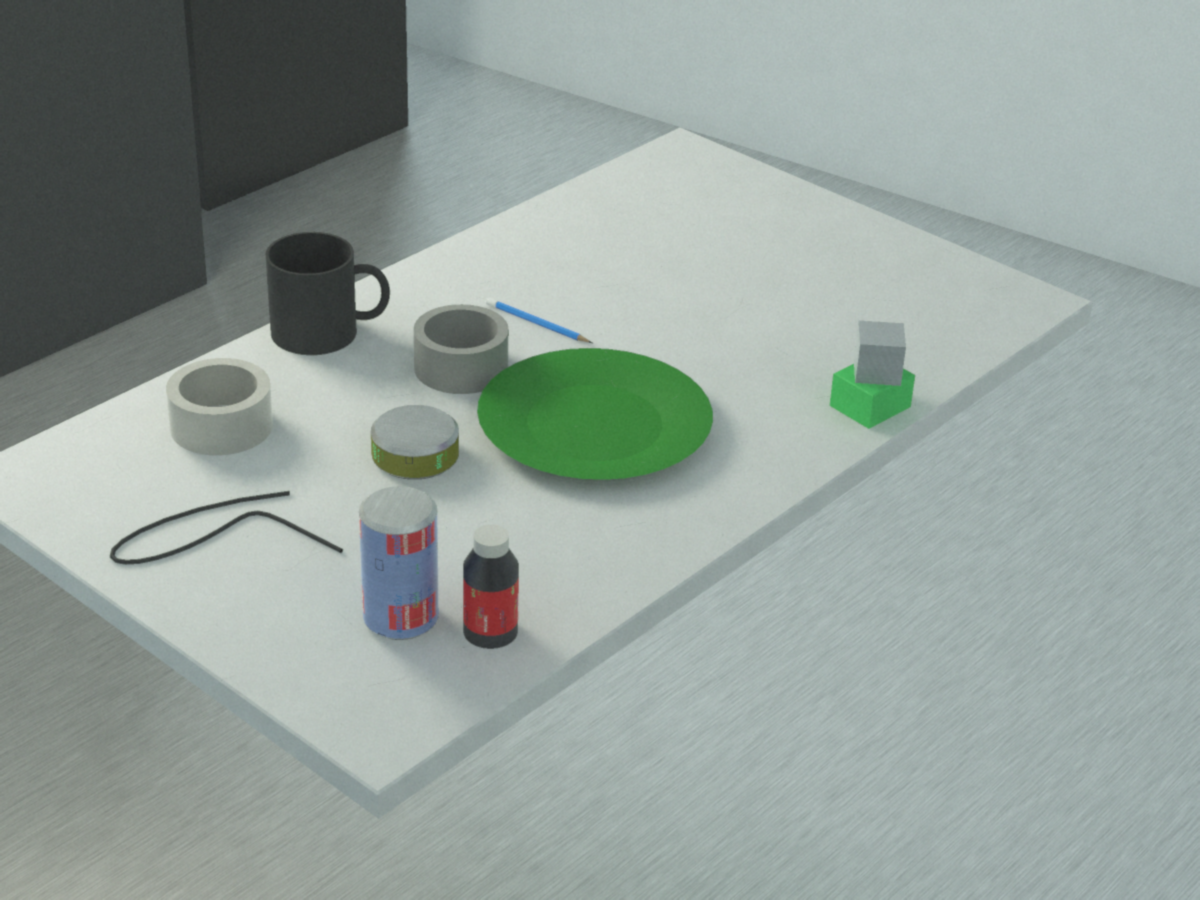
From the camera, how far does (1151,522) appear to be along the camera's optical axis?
11.716 ft

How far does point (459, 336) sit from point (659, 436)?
0.260 m

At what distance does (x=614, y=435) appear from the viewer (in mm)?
2069

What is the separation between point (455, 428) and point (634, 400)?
20.6cm

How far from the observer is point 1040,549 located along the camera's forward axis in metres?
3.498

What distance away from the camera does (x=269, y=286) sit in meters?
2.159

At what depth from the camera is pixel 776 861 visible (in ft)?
9.485

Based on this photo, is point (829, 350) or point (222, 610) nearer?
point (222, 610)

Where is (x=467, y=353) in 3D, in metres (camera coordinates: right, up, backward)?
(-0.133, 0.097, -2.102)

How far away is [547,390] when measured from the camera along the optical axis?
2129mm

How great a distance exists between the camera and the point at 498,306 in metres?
2.262

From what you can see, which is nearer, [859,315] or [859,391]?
[859,391]

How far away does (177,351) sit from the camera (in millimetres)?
3908

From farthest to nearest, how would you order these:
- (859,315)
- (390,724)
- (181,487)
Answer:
(859,315)
(181,487)
(390,724)

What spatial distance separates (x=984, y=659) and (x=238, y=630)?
1.719 metres

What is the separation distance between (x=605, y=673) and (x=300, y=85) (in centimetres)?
175.3

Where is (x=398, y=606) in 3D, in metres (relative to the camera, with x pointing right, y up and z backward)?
(-0.172, -0.133, -1.782)
